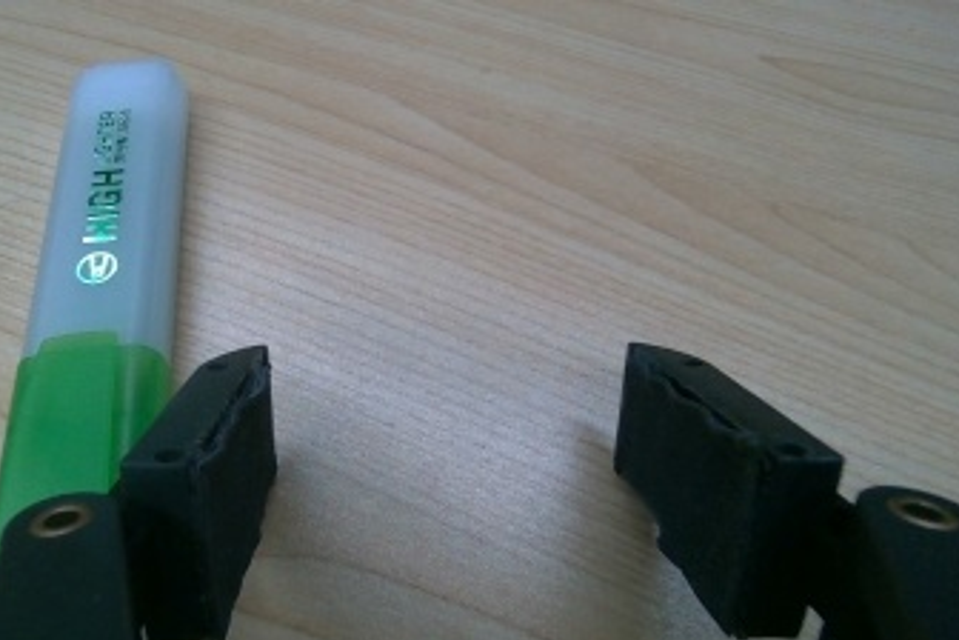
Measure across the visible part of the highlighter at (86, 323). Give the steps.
Real span ≈ 2.4 cm
Endpoints: (31, 313), (168, 339)
Span in pixels = sqrt((168 - 31)^2 + (339 - 313)^2) = 139 px
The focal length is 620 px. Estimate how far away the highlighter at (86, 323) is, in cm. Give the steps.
Distance from the camera = focal length * real span / span in pixels = 620 * 2.4 / 139 = 10.7 cm
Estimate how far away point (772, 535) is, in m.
0.063
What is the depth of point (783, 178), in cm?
14.2
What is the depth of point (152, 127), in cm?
13.3
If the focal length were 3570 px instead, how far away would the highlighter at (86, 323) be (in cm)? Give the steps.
Distance from the camera = focal length * real span / span in pixels = 3570 * 2.4 / 139 = 61.6 cm
